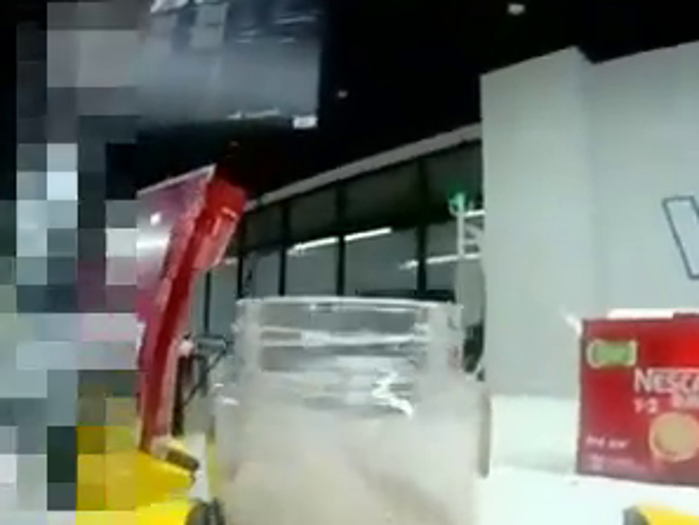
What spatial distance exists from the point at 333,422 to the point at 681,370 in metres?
0.43

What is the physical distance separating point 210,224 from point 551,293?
262.8 cm

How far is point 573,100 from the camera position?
2.55 metres

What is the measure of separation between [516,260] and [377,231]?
1.93 metres

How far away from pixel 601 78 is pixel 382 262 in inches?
97.52

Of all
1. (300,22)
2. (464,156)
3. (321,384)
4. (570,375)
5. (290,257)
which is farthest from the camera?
(290,257)

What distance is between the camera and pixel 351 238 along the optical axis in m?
4.75

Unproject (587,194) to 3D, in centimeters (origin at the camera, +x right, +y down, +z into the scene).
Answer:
(127.0, -37.8, 244.7)

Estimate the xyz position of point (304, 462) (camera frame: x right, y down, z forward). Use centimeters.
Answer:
(-1.1, 4.4, 10.4)

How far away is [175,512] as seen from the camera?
0.10 m

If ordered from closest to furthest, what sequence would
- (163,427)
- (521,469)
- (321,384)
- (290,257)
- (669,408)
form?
(321,384)
(163,427)
(669,408)
(521,469)
(290,257)

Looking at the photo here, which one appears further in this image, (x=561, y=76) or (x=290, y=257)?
(x=290, y=257)

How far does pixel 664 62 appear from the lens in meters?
2.31

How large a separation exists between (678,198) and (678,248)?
0.902 ft

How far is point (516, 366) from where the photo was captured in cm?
264.6

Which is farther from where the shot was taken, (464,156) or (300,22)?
(464,156)

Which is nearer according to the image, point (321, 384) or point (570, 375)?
point (321, 384)

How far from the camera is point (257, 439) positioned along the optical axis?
10.8cm

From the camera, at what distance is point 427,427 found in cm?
11.0

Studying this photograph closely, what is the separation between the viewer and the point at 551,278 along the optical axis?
255.3 cm

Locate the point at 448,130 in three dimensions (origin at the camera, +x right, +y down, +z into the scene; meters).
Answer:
(0.798, -1.096, 3.958)

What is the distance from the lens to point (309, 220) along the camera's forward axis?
521.1 centimetres

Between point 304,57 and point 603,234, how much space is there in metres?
2.33
